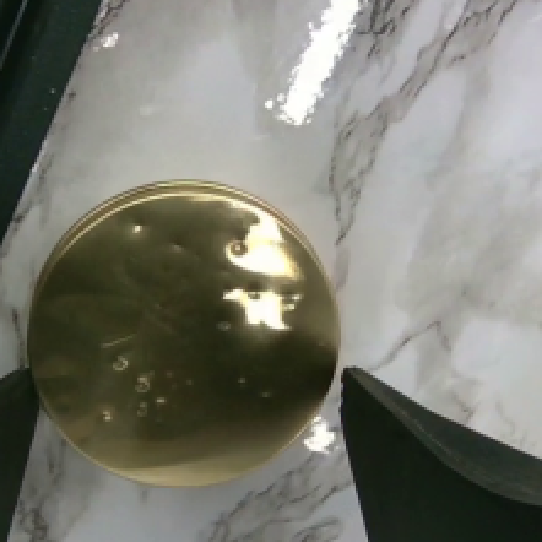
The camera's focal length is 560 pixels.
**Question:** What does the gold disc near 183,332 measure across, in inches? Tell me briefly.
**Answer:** The gold disc near 183,332: about 3.1 inches.

